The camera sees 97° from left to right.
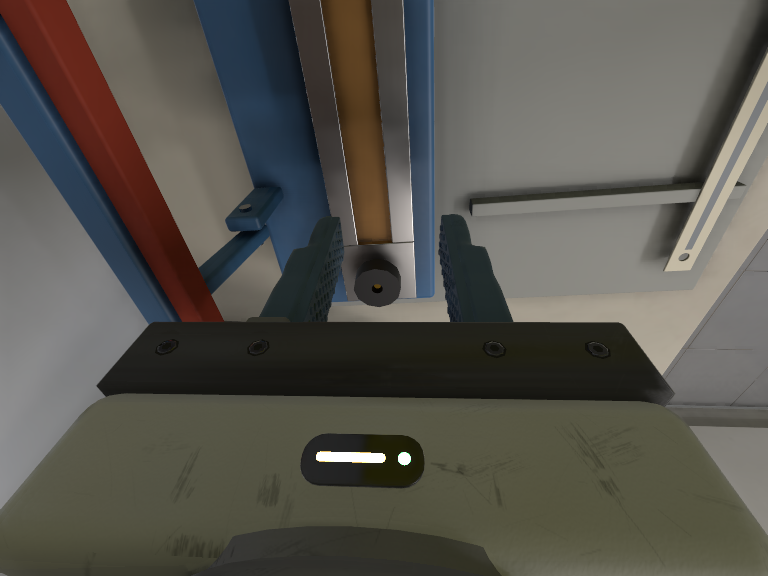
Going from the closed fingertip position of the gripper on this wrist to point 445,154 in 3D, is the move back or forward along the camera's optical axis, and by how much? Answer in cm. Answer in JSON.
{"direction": "forward", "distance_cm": 7.8}

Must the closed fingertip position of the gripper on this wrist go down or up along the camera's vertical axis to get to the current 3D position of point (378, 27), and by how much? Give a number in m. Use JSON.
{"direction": "up", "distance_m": 0.082}

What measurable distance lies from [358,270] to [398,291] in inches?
1.06

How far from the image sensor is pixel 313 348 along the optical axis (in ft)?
0.241

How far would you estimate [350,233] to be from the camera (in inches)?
7.78

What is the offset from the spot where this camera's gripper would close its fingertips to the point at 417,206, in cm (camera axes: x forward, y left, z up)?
(4.7, -1.7, 2.4)

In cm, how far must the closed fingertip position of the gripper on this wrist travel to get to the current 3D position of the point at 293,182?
7.9

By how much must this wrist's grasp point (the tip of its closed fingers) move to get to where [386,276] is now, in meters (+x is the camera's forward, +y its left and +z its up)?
(0.033, 0.002, -0.019)

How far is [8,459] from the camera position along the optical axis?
0.676 ft

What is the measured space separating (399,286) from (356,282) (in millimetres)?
25

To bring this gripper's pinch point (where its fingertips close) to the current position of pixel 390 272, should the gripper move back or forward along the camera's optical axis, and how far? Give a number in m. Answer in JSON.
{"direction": "forward", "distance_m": 0.032}

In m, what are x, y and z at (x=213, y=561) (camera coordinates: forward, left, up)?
(0.045, 0.023, -0.036)

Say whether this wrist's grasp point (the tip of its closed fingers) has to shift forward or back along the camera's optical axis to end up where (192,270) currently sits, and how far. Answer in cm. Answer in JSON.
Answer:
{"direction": "back", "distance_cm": 3.9}

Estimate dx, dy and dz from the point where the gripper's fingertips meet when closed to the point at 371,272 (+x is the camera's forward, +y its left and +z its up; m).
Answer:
(0.032, 0.010, -0.017)

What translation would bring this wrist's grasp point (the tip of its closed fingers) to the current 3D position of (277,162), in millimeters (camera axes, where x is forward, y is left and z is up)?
(34, 65, 47)

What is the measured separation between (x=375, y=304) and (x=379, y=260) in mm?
27

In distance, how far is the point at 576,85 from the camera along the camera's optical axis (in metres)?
0.212

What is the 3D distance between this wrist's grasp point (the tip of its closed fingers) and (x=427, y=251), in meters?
0.070

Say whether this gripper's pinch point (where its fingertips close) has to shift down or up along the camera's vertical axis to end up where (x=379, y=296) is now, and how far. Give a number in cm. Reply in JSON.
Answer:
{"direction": "down", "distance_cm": 3.1}

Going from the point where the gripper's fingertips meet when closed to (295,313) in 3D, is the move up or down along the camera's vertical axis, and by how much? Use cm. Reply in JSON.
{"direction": "down", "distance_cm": 3.3}
